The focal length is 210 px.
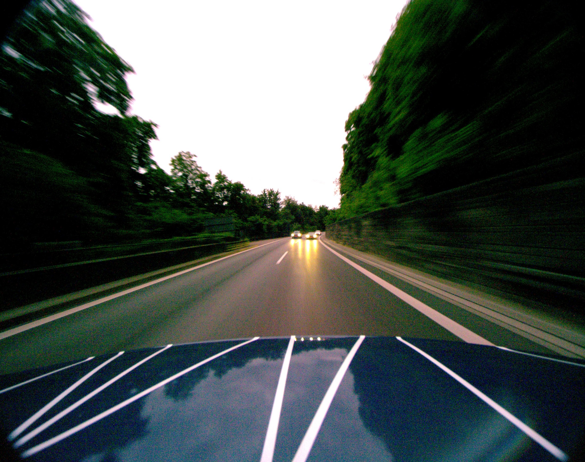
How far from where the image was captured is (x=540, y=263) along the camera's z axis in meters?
3.45

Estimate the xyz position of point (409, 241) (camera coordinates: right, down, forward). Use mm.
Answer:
(4318, 327, 7676)

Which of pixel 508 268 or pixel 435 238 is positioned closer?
pixel 508 268

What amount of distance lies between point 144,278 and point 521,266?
10.3m

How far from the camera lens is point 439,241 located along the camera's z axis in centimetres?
595

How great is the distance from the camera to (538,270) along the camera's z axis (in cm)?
347

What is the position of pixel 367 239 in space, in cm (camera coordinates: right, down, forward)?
(454, 38, 1254)

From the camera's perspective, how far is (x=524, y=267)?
3.73m

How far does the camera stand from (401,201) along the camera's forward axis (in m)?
13.8

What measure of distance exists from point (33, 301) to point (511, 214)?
32.8 feet

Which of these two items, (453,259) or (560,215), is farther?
(453,259)

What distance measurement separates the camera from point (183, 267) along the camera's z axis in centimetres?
959

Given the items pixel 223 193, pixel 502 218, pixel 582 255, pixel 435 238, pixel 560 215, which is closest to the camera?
pixel 582 255

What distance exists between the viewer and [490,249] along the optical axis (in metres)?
4.37

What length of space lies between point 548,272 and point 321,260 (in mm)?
8408

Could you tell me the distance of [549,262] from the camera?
11.0 feet

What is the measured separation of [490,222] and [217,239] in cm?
1420

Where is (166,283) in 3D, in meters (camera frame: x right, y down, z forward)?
(-4.33, 1.71, 6.97)

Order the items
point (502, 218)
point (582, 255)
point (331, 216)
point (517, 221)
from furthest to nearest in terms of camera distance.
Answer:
point (331, 216), point (502, 218), point (517, 221), point (582, 255)

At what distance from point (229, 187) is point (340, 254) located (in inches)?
2312

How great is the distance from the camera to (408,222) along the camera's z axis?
771 centimetres

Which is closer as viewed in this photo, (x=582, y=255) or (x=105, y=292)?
(x=582, y=255)

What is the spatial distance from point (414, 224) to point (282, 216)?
7340 cm
